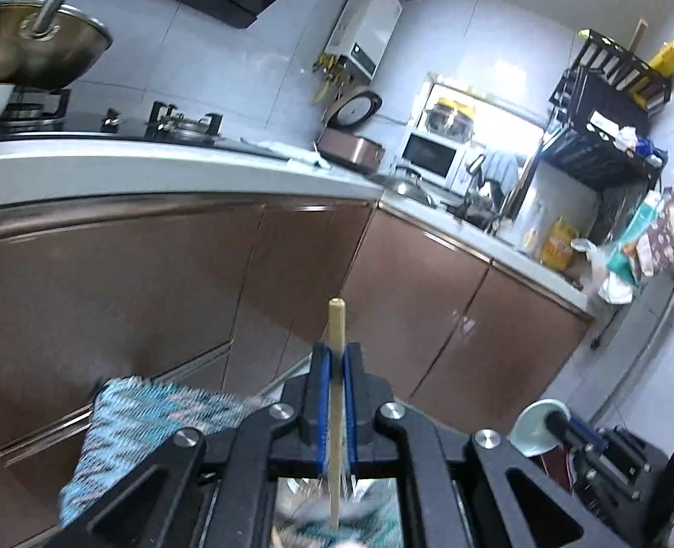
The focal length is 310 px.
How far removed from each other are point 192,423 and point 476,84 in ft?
5.894

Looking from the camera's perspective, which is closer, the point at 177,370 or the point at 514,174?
the point at 177,370

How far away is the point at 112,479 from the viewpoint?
23.9cm

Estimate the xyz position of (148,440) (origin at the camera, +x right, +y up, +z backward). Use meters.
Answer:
(-0.259, -0.230, -0.318)

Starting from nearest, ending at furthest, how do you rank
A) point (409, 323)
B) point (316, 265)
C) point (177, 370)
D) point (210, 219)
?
point (210, 219), point (177, 370), point (316, 265), point (409, 323)

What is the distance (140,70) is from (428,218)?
3.380ft

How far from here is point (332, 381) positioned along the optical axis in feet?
0.382

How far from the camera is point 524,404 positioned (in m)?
0.958

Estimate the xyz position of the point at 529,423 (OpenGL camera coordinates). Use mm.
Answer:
(153, -120, -189)

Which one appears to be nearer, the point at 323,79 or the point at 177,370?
the point at 177,370

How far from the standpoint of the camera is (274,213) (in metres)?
0.575

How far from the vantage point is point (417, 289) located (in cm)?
106.7

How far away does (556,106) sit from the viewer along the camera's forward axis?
100.6 centimetres

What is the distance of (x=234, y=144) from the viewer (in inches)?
24.09

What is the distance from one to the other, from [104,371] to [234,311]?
30.7cm

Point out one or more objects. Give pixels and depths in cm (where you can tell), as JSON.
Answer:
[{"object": "wok", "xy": [31, 42]}, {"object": "wooden chopstick", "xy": [336, 329], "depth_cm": 11.7}, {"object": "white countertop", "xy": [141, 158], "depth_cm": 27.4}, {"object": "microwave", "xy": [431, 158], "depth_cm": 142.8}, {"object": "rice cooker", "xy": [350, 148], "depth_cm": 135.2}]

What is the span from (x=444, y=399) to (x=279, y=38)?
1.575m

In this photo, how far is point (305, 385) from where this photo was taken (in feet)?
0.305
